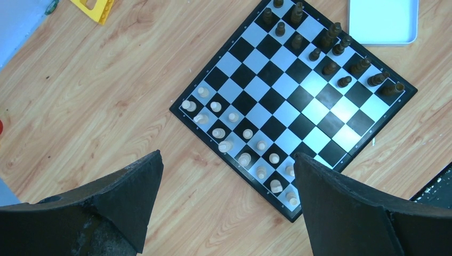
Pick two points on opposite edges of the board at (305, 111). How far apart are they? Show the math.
Actual size ≈ 27.8 cm
Edges: (227, 41), (354, 156)
Size in the image = √((354 − 227)² + (156 − 41)²) = 171 px
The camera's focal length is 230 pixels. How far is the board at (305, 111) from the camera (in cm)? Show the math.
Distance from the camera = focal length × actual size / size in the image = 230 × 27.8 / 171 = 37.4 cm
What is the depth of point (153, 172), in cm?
13.1
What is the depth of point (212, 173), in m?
0.41
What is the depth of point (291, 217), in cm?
37.1
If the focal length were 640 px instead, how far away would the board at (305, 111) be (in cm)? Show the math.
Distance from the camera = focal length × actual size / size in the image = 640 × 27.8 / 171 = 104.0 cm
